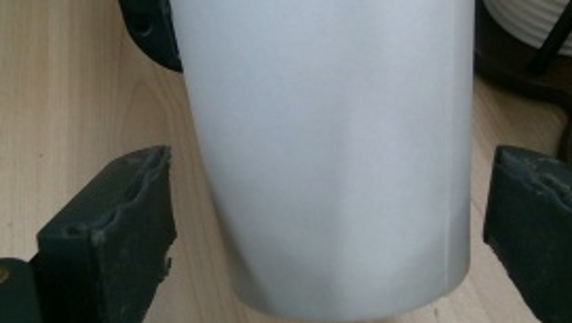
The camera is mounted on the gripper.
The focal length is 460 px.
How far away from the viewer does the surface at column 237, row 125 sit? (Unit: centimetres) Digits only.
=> 9.2
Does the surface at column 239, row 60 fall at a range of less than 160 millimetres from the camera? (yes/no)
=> Yes
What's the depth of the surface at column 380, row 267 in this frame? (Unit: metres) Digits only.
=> 0.095
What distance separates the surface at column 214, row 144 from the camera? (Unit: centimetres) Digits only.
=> 9.8
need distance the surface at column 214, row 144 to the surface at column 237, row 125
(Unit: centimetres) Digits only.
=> 0.9
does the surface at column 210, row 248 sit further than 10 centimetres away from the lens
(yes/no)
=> Yes
